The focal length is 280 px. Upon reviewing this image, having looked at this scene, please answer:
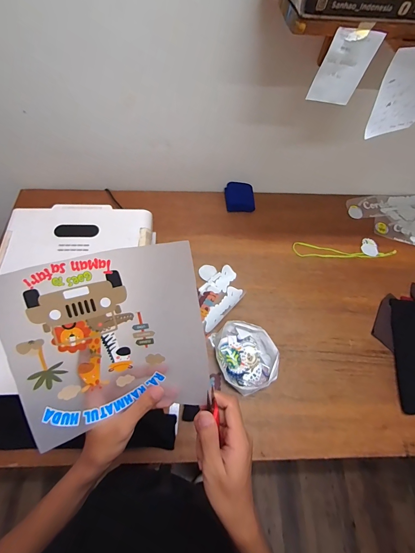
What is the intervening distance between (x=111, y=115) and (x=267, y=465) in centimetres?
167.5

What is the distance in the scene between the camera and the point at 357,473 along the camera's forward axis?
4.667ft

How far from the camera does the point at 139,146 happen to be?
968mm

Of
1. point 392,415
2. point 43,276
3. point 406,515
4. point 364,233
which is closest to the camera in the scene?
point 43,276

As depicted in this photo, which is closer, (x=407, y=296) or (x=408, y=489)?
(x=407, y=296)

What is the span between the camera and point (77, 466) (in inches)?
13.01

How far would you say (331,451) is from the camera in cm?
74.9

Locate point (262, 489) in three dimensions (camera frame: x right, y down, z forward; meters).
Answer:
(0.258, 1.004, 1.346)

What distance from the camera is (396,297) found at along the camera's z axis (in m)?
0.965

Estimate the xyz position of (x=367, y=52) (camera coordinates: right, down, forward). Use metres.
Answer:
(0.253, -0.356, 0.443)

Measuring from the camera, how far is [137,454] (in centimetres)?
68.0

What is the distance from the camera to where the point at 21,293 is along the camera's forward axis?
27.0 centimetres

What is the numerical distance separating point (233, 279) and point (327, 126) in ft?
2.004

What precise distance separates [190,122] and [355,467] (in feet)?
5.722

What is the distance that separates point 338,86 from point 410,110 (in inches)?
6.46

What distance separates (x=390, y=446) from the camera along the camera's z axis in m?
0.764

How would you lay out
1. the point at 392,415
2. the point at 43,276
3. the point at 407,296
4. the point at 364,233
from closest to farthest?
the point at 43,276
the point at 392,415
the point at 407,296
the point at 364,233

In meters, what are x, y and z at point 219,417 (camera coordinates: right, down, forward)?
(0.014, 0.167, 0.335)

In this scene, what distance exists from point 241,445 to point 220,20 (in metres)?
0.944

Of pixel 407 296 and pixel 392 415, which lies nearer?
pixel 392 415

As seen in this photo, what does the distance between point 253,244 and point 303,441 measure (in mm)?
623

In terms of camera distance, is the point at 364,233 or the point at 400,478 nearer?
the point at 364,233

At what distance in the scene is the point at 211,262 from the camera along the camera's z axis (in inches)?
38.40
